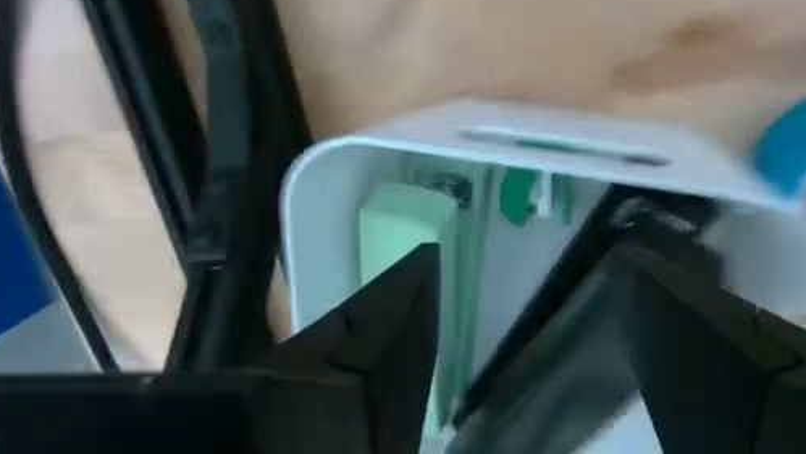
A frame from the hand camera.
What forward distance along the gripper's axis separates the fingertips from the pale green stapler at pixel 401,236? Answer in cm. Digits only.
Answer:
6.5
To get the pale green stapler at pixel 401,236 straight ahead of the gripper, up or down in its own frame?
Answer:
down
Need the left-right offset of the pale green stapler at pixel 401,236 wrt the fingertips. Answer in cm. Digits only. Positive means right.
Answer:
-3.6
